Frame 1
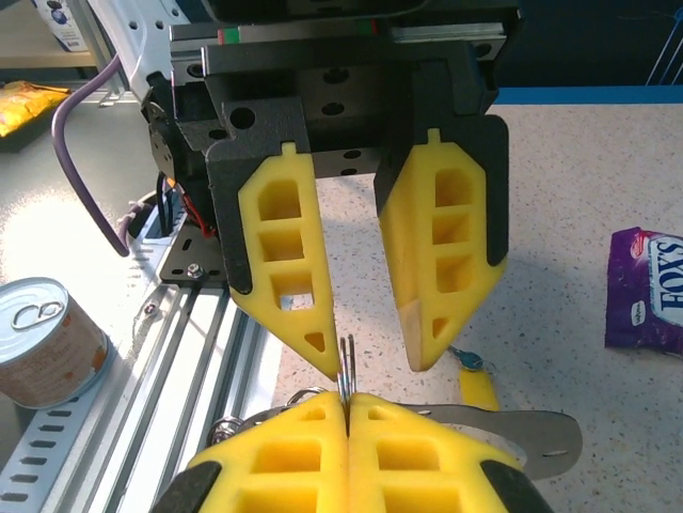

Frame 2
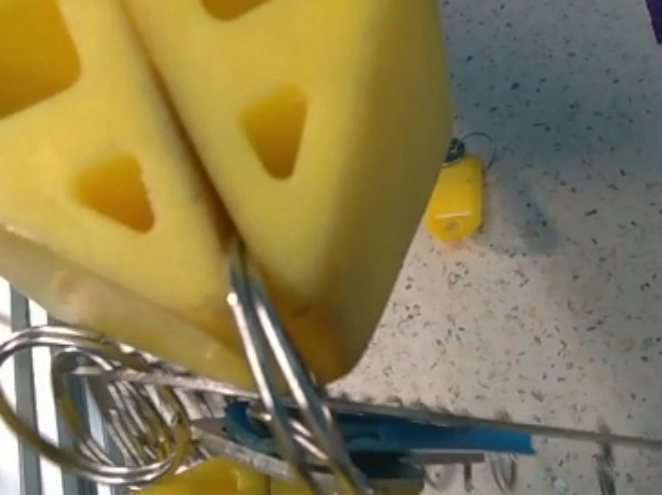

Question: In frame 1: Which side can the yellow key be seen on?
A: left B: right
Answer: B

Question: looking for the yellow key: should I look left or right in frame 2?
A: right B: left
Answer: A

